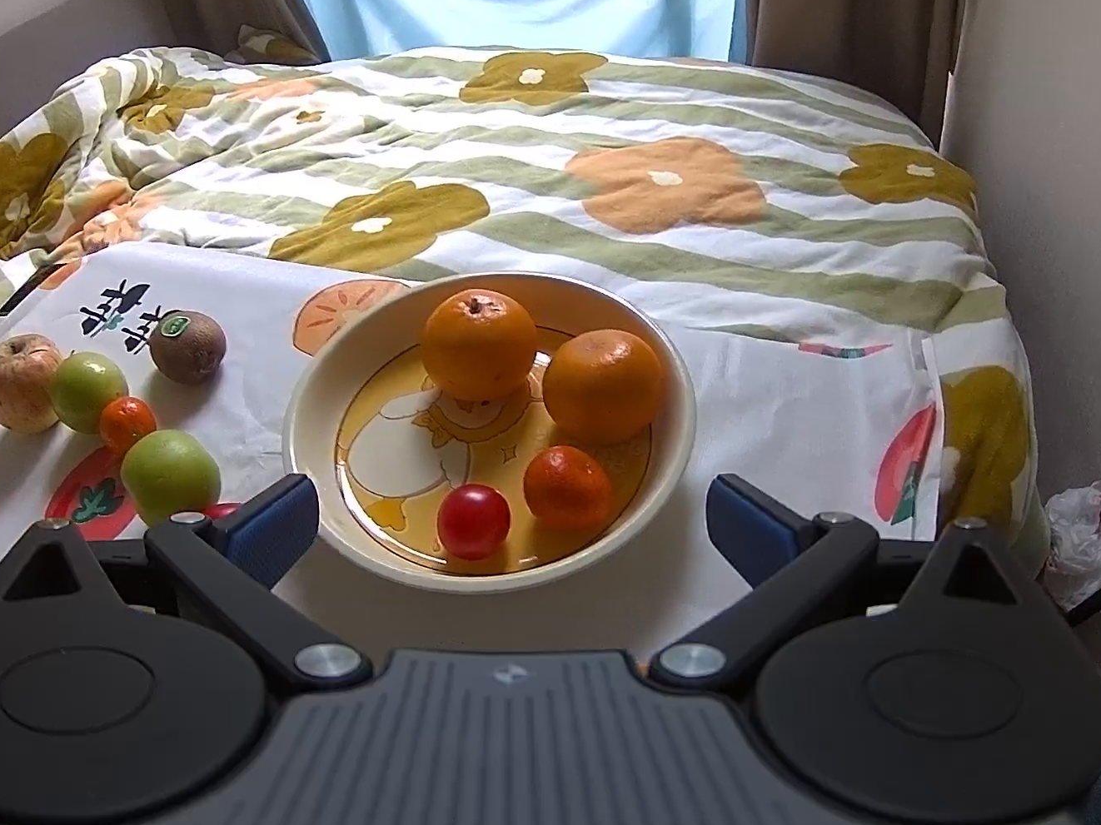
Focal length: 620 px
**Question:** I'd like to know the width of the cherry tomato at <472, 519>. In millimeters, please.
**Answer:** 32 millimeters

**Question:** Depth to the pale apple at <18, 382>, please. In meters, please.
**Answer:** 0.315 meters

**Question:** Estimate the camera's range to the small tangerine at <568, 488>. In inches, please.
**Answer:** 9.9 inches

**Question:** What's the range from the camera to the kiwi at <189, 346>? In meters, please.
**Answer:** 0.353 meters

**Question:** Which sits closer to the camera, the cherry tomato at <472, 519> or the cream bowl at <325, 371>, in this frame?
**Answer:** The cherry tomato

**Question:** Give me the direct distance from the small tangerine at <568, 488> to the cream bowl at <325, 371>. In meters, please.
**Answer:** 0.150 meters

